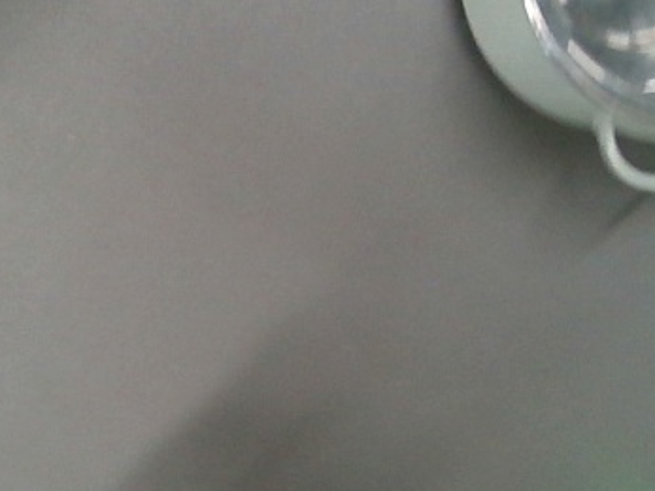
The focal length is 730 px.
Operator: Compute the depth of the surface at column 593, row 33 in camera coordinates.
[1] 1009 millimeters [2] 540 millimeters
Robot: 2
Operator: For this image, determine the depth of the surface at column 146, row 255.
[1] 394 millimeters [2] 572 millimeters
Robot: 2
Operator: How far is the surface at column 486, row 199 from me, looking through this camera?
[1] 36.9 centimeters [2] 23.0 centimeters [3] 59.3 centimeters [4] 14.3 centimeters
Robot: 3
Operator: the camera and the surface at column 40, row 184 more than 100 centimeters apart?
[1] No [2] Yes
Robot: 1
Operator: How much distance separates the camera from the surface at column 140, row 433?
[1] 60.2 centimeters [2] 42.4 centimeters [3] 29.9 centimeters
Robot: 1
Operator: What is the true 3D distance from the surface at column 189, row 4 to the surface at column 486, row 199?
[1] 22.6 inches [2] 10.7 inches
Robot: 2
